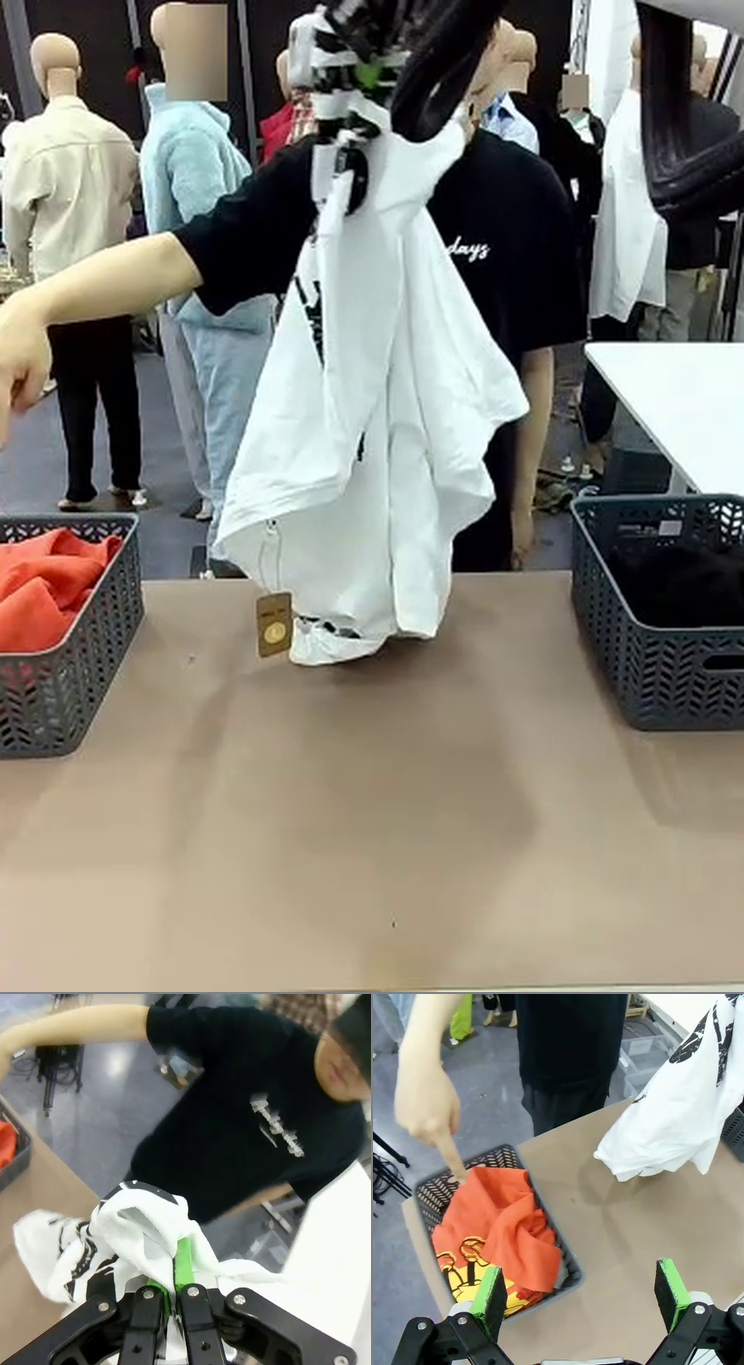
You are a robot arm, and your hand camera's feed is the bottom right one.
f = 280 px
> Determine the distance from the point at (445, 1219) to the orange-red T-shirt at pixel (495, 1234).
0.102m.
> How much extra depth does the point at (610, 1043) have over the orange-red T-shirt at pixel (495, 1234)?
0.301m.
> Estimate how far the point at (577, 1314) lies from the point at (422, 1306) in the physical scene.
1.164m.
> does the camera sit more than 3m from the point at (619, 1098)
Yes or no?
No.
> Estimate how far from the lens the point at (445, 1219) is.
0.466m.
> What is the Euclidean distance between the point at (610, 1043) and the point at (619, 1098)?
1.156m.
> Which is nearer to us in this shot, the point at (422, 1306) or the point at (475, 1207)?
The point at (475, 1207).
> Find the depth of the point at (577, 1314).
0.518m.
